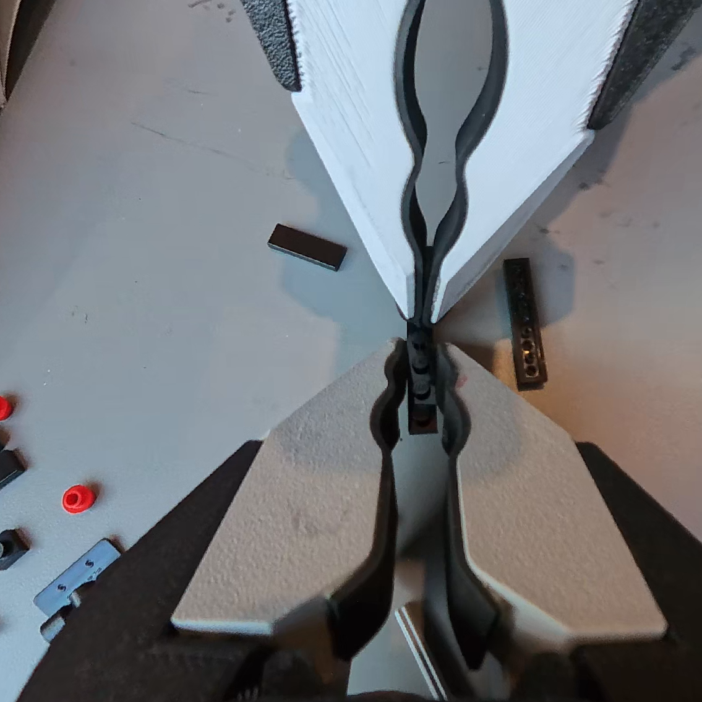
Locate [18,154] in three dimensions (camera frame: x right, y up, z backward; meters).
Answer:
(-0.109, 0.065, -0.195)

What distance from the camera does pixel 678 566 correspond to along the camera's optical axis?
63 mm

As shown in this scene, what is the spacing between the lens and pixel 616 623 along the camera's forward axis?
0.057 metres

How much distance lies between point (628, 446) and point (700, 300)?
0.054 metres

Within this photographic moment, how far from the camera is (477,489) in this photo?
8.0 centimetres

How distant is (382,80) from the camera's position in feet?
0.323

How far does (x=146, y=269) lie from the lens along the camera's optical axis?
175 mm

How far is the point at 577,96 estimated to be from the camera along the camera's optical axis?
0.091 m

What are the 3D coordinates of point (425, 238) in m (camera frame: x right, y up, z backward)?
(0.020, 0.028, -0.128)

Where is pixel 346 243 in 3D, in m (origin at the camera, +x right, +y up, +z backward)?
(0.001, 0.034, -0.169)

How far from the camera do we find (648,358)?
142 millimetres

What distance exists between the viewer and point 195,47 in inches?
7.92

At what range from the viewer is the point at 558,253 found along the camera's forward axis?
0.157 metres
